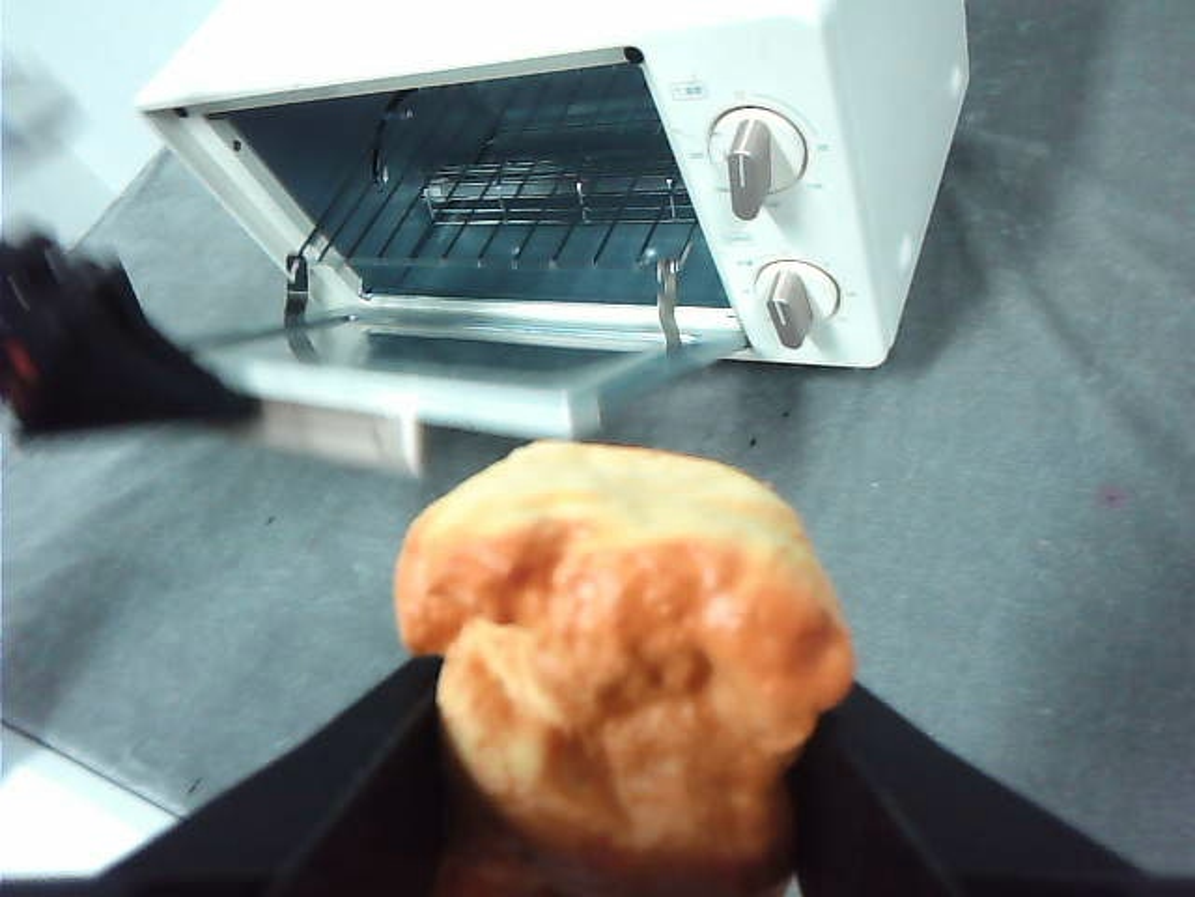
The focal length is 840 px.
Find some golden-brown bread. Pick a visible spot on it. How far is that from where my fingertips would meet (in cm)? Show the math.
Where the fingertips would meet: at (619, 648), depth ≈ 12.3 cm
Golden-brown bread: at (617, 638), depth ≈ 8.1 cm
Forward = object depth - fingertip depth = 8.1 - 12.3 = -4.2 cm
Right of the fingertips ≈ -0.1 cm
Down from the fingertips ≈ -1.1 cm
Straight-line distance = √(forward² + right² + down²) = √((-4.2)² + (-0.1)² + (-1.1)²) = 4.3 cm
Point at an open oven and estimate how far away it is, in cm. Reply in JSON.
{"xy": [859, 113], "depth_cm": 30.0}
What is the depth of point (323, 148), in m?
0.503
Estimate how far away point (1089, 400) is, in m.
0.372
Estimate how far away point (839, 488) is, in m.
0.392
